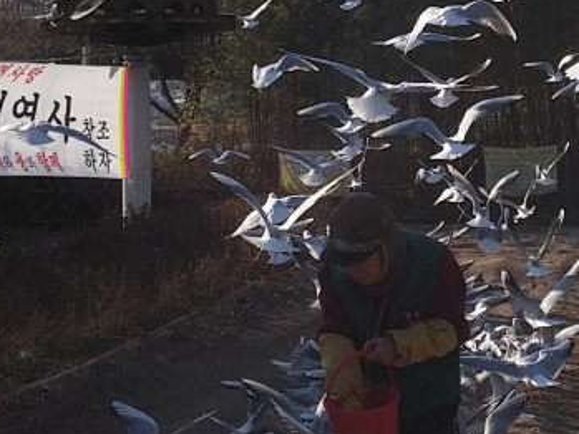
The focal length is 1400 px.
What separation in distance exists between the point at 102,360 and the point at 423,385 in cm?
442

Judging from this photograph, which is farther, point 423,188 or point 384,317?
point 423,188

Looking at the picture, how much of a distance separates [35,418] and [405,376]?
11.1ft

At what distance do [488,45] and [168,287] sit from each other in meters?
13.3

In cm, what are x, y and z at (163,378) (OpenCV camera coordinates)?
(-82, 105, 909)

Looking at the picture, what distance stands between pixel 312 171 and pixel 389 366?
3.66m

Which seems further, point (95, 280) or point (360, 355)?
point (95, 280)

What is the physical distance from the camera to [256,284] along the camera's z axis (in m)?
12.6

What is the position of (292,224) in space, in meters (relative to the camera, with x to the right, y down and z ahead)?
(0.01, 0.04, 7.75)

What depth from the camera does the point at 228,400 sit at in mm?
8682

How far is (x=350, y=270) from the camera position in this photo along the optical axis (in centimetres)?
463

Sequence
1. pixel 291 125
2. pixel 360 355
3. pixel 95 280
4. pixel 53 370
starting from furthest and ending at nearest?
pixel 291 125, pixel 95 280, pixel 53 370, pixel 360 355

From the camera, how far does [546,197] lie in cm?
2276

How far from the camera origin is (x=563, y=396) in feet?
28.7

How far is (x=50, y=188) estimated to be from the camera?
17464 mm

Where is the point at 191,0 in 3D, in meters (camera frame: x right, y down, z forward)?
(-0.87, -1.92, 12.33)

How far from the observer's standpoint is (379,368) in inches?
188

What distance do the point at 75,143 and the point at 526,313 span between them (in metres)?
6.37

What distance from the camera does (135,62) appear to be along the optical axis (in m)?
12.6

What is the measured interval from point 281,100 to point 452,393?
17789mm

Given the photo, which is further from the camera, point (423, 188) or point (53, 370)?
point (423, 188)

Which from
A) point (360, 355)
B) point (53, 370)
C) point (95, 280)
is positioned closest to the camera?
point (360, 355)

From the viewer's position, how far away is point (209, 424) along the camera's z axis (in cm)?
793
